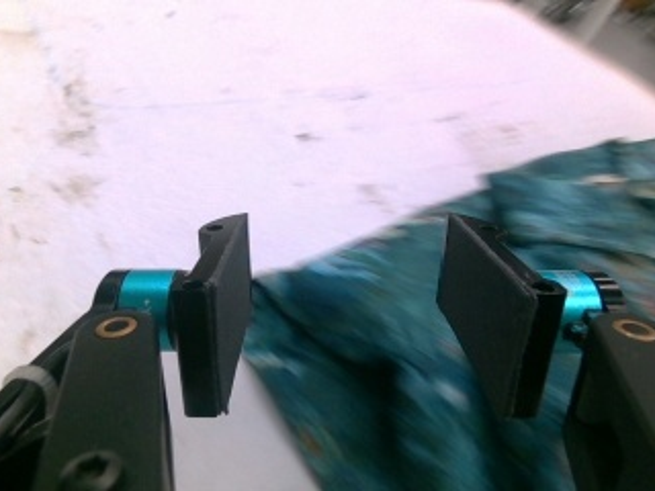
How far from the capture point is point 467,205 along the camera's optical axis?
26.2 cm

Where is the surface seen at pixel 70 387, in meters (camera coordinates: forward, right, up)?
(0.055, -0.033, -0.018)

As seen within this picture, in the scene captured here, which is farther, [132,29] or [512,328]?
[132,29]

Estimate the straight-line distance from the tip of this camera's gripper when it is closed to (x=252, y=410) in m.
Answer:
0.07

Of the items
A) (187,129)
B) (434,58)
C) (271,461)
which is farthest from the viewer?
(434,58)

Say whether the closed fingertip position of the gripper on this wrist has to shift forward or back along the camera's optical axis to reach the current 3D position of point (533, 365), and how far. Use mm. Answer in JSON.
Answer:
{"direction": "back", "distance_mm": 32}

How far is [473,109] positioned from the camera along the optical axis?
14.06 inches

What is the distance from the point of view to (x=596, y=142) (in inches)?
15.34

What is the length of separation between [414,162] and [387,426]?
17.5 cm

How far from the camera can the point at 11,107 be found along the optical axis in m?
0.20

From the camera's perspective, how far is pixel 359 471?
133mm

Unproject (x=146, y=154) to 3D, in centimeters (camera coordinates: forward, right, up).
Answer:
(21.0, -8.8, 4.4)

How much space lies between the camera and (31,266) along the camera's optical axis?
154 mm

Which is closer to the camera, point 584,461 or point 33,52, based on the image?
point 584,461

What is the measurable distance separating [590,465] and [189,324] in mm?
68

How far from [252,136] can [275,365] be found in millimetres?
138

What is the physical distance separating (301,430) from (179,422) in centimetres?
3.9

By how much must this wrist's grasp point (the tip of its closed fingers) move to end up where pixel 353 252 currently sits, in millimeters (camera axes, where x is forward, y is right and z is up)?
(92, 7, -1)

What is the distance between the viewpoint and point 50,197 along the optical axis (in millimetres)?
176

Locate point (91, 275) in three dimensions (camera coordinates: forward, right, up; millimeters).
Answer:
(159, -87, -11)

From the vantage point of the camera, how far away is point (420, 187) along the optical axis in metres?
0.26

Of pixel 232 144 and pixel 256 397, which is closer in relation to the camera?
pixel 256 397

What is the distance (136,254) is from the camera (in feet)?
0.56

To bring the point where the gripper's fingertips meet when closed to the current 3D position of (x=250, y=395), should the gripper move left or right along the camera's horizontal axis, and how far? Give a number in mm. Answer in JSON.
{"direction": "left", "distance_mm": 31}

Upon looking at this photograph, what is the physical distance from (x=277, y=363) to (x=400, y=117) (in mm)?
213

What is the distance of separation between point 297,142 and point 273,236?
0.08m

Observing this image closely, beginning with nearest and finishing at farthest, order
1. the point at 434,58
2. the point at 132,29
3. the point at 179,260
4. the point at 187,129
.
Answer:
the point at 179,260
the point at 187,129
the point at 132,29
the point at 434,58
